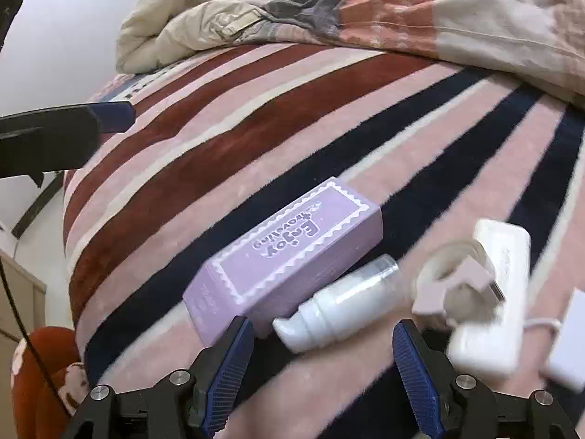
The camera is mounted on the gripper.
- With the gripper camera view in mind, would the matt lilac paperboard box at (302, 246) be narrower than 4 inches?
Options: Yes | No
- Yes
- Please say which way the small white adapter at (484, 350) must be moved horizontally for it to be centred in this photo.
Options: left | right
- left
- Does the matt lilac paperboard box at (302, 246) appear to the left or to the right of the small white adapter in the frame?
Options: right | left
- left
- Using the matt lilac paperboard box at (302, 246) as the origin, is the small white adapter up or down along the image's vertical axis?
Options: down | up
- down
